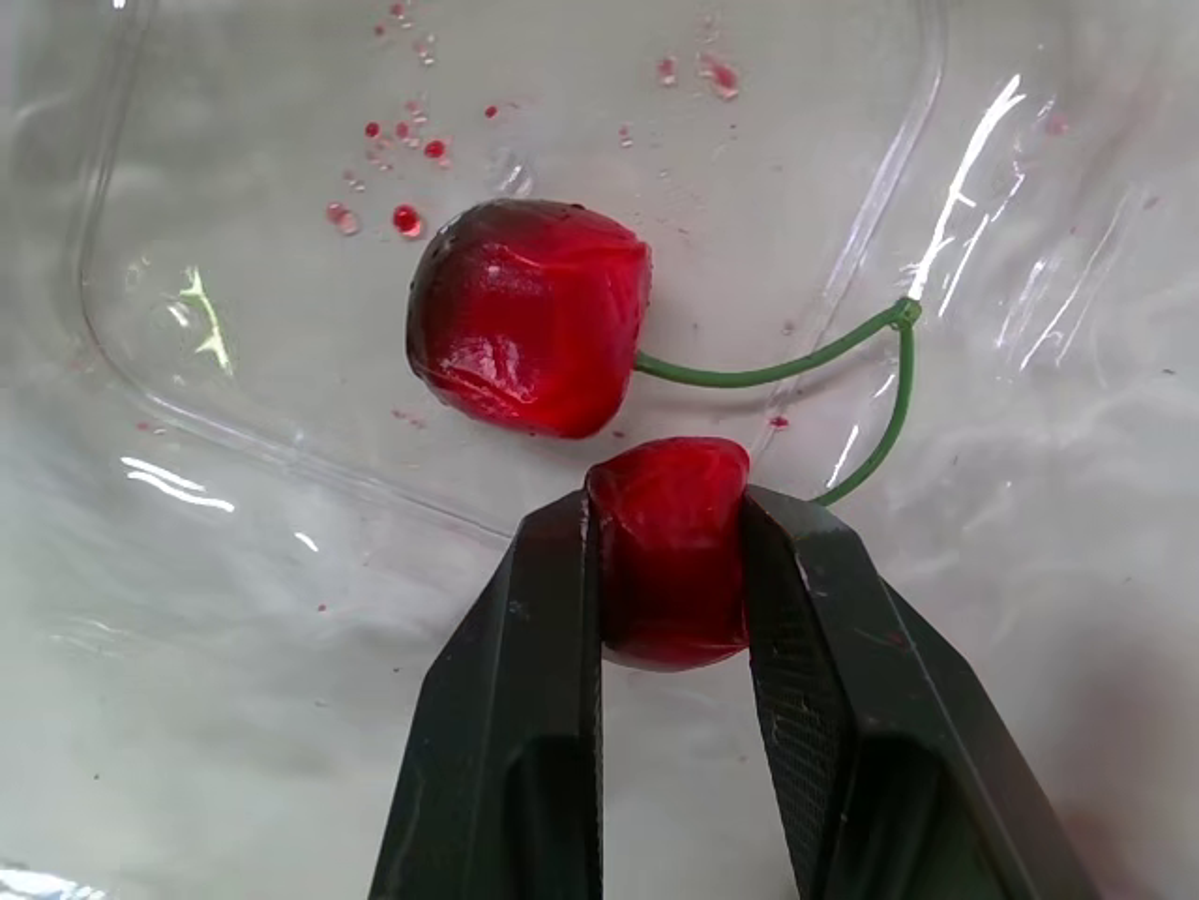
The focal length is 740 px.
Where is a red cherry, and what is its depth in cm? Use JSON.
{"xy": [531, 289], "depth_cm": 8.8}
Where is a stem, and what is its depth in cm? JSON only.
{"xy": [902, 317], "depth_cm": 12.3}
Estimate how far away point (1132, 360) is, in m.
0.125
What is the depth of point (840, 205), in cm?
11.8
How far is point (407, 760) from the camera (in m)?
0.062
